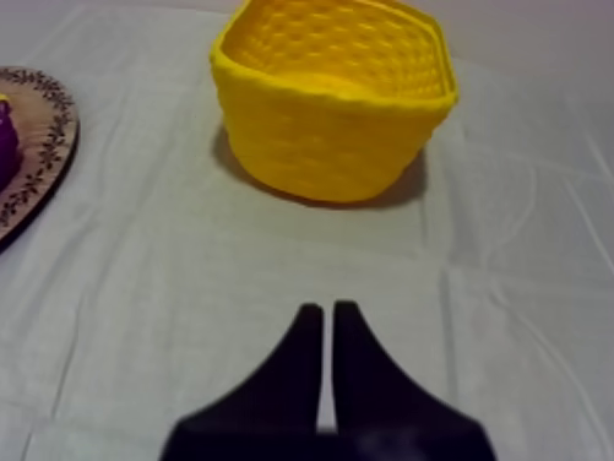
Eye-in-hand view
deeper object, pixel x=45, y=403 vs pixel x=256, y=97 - pixel x=256, y=97
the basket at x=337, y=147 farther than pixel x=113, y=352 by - 6 centimetres
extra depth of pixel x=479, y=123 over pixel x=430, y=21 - 8 centimetres
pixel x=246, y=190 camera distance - 37 centimetres
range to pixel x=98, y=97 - 43 centimetres
